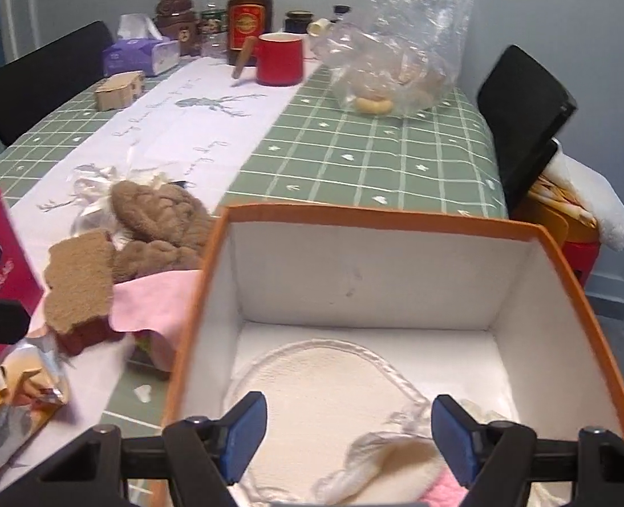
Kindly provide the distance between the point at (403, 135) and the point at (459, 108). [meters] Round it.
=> ~0.20 m
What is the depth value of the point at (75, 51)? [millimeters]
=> ~805 mm
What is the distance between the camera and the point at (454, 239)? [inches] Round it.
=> ~11 in
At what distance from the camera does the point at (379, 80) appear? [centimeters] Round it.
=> ~62 cm
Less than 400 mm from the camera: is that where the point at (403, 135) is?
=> Nope
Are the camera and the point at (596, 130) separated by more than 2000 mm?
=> Nope
